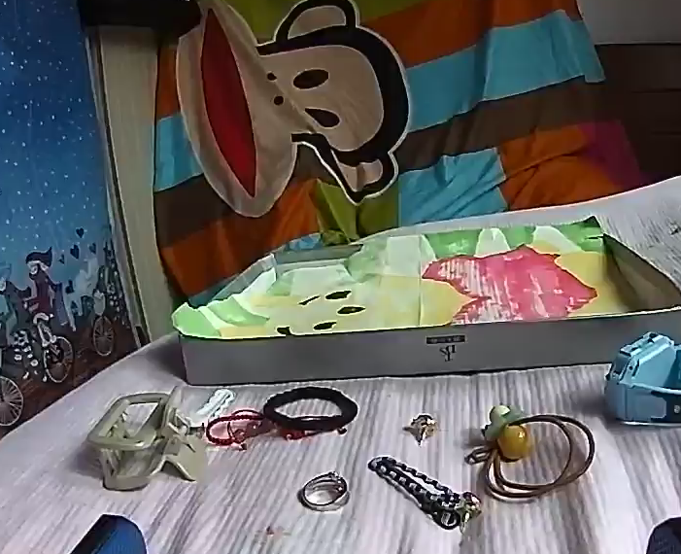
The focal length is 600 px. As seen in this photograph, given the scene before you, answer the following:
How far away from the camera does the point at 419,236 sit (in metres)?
0.602

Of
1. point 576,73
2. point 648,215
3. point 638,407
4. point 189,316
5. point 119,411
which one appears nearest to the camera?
point 638,407

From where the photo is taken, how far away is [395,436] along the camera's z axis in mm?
311

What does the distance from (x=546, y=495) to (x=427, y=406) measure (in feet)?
0.355

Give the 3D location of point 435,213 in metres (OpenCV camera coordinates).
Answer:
(0.232, -0.159, 1.459)

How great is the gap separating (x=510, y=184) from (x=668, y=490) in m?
1.315

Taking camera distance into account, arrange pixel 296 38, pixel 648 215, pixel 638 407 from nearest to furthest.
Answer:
1. pixel 638 407
2. pixel 648 215
3. pixel 296 38

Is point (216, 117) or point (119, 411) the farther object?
point (216, 117)

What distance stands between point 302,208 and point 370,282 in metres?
0.972

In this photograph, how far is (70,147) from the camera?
1.210 m

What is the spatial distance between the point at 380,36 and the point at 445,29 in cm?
19.6

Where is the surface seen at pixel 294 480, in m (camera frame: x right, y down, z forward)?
(-0.023, 0.097, 0.276)

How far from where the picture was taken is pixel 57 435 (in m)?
0.327

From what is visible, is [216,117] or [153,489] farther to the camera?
[216,117]

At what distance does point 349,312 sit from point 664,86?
1.595 m

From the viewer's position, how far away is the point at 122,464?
28.2cm

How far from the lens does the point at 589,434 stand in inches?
10.52

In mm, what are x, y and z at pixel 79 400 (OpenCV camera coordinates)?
(-180, 79, 375)

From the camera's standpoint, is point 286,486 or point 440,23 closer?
point 286,486

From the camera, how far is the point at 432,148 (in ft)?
5.240

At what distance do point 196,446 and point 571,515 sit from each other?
0.649 ft

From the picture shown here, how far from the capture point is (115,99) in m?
1.465

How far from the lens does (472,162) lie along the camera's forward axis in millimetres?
1530
